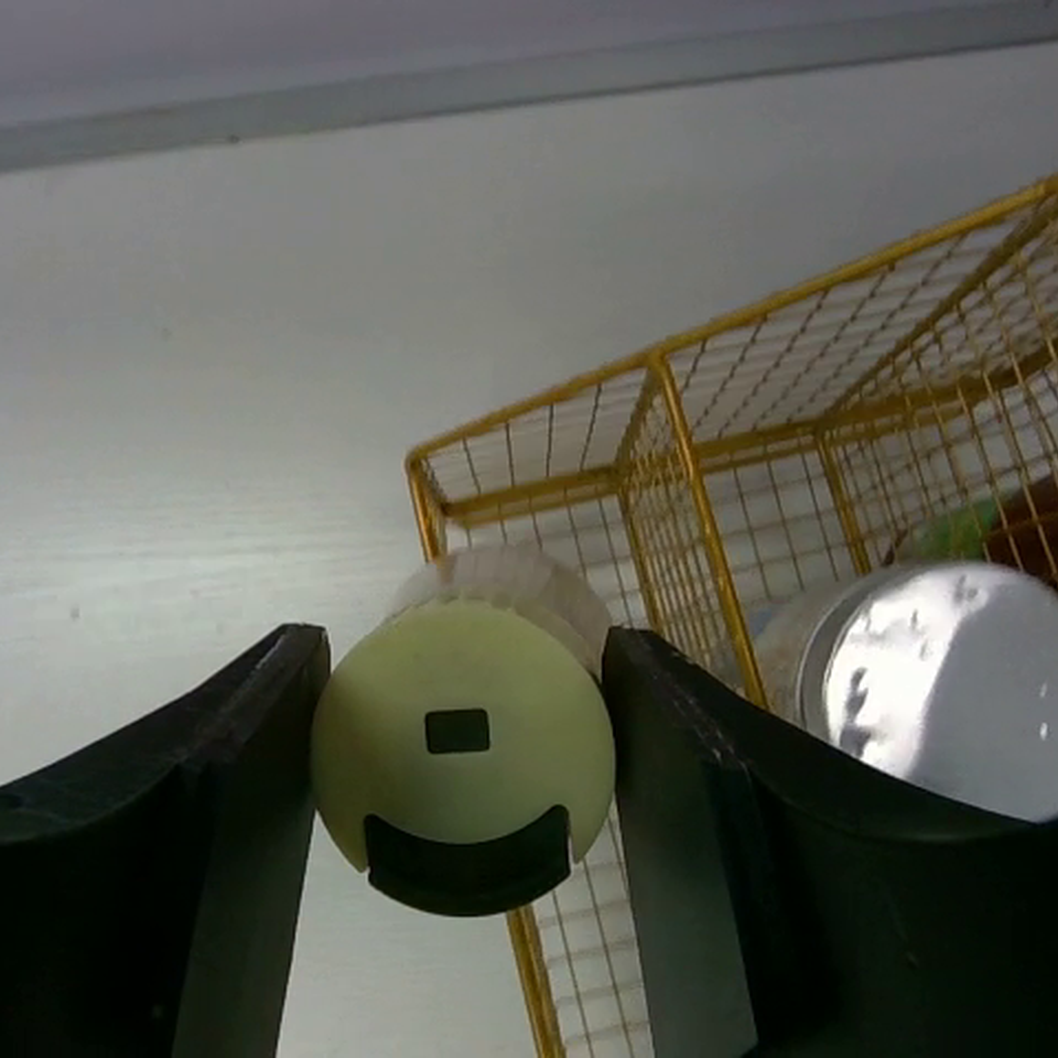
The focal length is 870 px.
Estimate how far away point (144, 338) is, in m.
0.393
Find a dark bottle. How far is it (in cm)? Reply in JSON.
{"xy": [1056, 532], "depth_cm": 20.4}
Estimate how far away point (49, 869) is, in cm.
5.4
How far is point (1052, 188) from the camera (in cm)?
16.9
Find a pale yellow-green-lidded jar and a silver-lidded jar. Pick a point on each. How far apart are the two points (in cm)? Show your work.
Pale yellow-green-lidded jar: pixel (461, 739), depth ≈ 13.1 cm
Silver-lidded jar: pixel (968, 686), depth ≈ 16.4 cm
Difference across the image ≈ 9.7 cm
Depth difference = 16.4 - 13.1 = 3.3 cm
Distance = √(difference across the image² + depth difference²) = √(9.7² + 3.3²) = 10.2 cm
